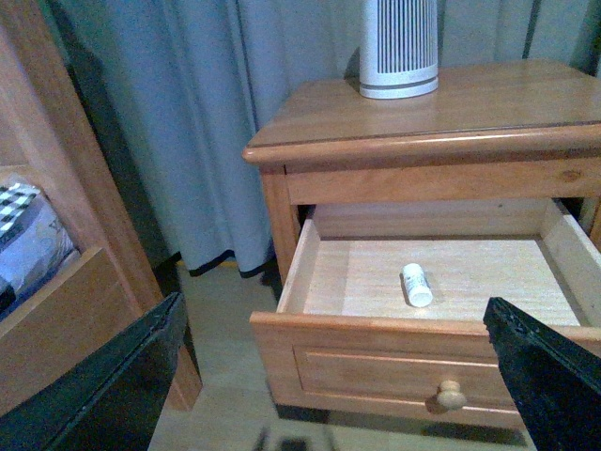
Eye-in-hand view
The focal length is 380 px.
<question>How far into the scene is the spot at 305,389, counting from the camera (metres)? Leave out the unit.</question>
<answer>0.407</answer>
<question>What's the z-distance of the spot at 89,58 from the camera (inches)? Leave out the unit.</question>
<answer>31.7</answer>
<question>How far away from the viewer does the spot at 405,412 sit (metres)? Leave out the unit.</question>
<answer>0.394</answer>
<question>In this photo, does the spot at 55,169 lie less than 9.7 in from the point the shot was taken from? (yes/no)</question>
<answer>No.</answer>
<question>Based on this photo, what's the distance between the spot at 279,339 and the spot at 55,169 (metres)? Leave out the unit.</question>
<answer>0.354</answer>
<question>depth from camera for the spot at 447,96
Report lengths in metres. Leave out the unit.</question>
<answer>0.551</answer>
